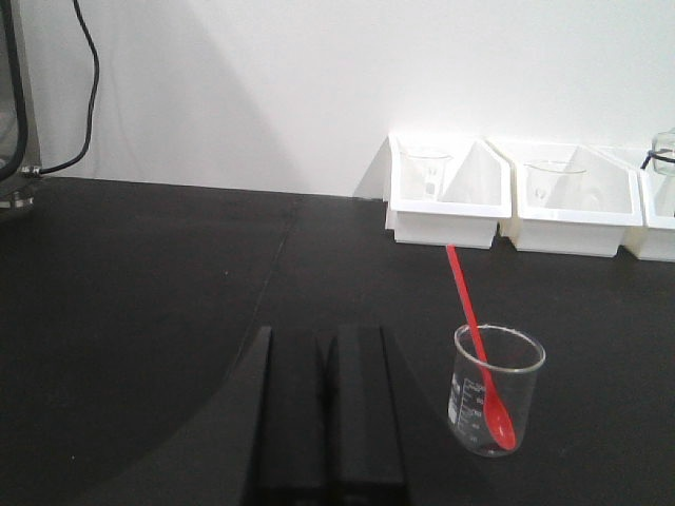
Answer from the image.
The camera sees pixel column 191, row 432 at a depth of 7.9 centimeters.
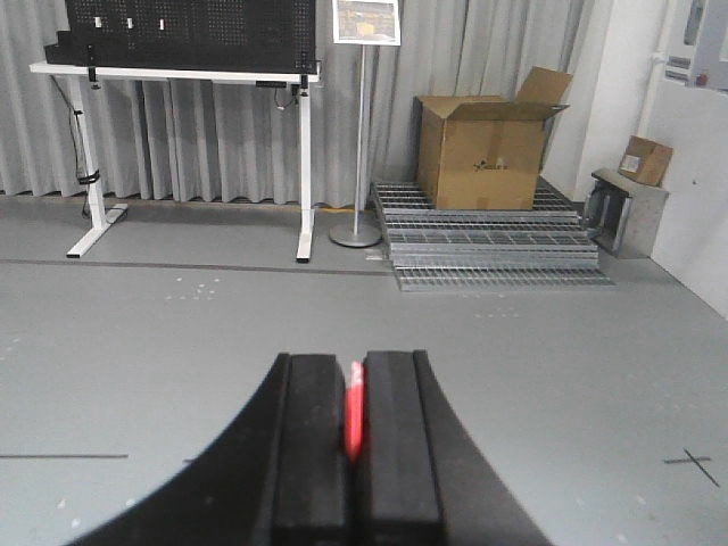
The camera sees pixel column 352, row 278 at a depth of 244.7 centimeters.
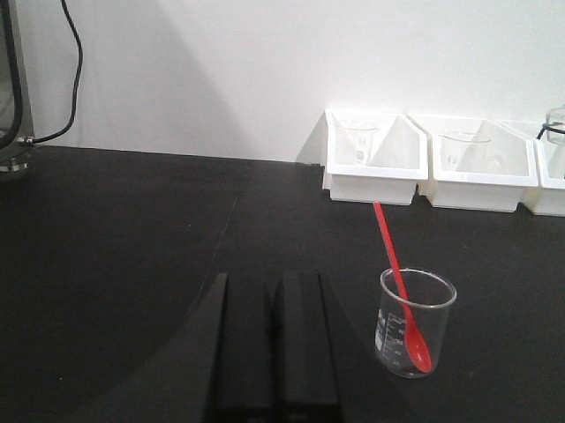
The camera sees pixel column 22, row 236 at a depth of 53.5 centimeters.
